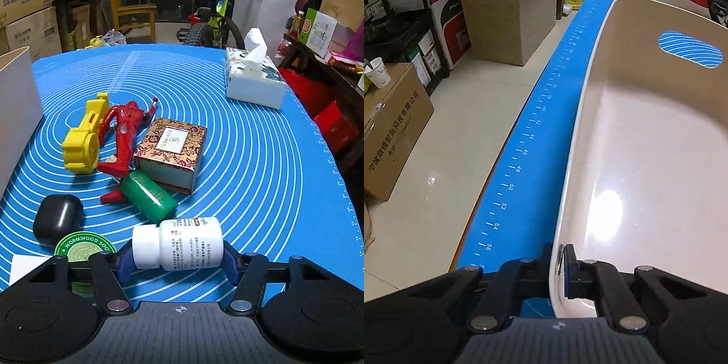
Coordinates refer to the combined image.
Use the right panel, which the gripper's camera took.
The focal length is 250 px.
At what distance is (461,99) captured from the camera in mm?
871

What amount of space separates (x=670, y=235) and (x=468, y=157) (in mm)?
676

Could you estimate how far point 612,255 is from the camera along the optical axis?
200 mm

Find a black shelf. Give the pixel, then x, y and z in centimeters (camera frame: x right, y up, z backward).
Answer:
[389, 24], at (-51.3, 50.6, -58.4)

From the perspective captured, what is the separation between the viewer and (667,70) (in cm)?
25.3

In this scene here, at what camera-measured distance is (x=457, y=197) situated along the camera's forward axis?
27.96 inches

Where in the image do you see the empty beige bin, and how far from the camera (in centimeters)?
(654, 171), 23.5 centimeters

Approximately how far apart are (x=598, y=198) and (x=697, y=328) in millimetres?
175

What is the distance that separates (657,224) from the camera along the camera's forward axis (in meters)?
0.211

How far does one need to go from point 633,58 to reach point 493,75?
790mm

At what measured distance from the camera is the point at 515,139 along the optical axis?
10.07 inches

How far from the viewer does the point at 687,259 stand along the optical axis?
19.6 cm

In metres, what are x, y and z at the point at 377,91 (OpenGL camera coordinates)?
(-0.509, 0.273, -0.602)

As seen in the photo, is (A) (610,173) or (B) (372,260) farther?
(B) (372,260)

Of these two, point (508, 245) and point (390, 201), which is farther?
point (390, 201)

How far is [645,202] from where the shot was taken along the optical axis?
0.723ft

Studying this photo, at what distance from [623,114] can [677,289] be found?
22.8 cm

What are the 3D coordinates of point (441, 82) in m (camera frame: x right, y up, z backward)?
(-0.431, 0.405, -0.917)
